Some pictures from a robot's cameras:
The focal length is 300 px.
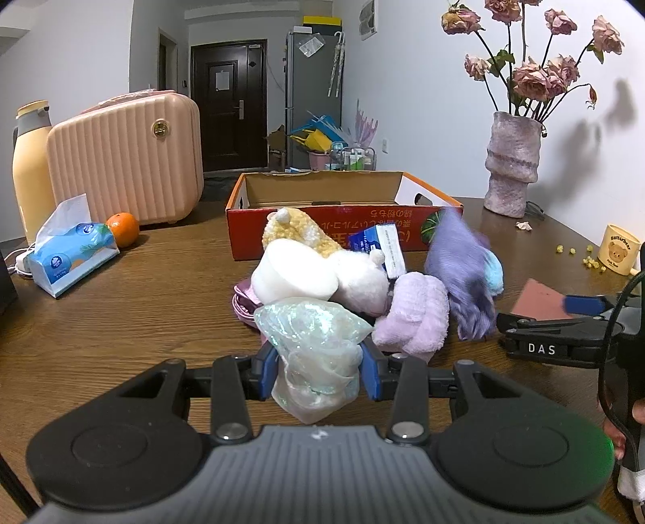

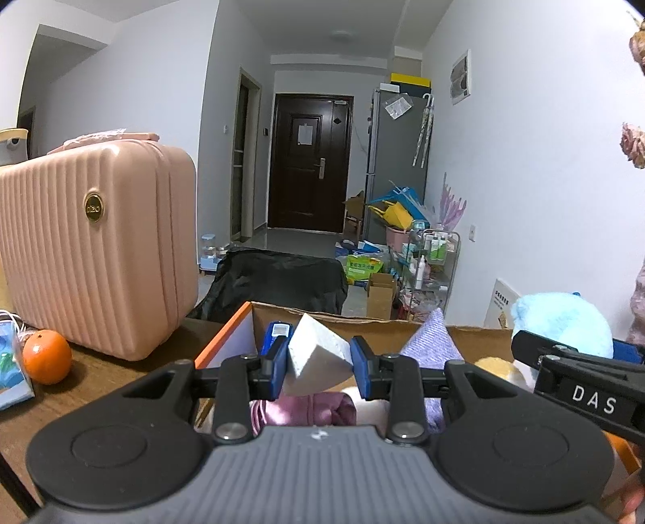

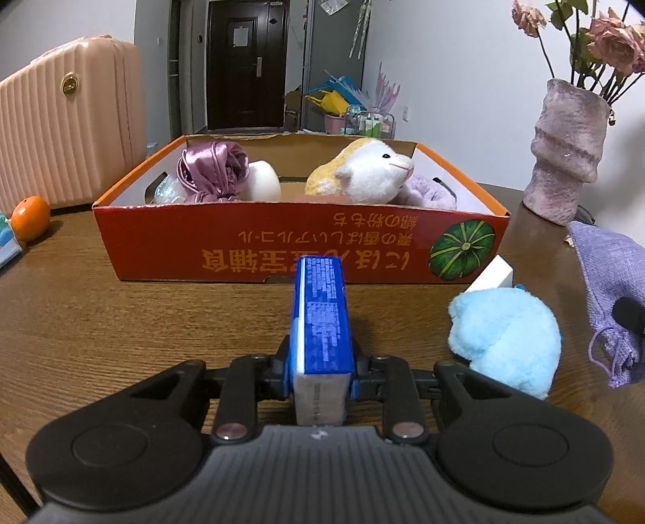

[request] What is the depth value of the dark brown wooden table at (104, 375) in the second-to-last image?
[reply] ~25.3 cm.
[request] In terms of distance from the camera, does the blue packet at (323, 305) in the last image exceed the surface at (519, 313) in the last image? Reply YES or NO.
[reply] NO.
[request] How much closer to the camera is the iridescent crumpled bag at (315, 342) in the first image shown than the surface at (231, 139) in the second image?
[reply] 281.5 cm.
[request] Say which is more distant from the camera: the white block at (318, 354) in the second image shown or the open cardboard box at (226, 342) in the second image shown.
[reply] The open cardboard box.
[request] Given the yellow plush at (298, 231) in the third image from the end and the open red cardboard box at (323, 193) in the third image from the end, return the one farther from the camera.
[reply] The open red cardboard box.
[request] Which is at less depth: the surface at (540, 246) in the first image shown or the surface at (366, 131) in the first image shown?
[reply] The surface at (540, 246) in the first image shown.
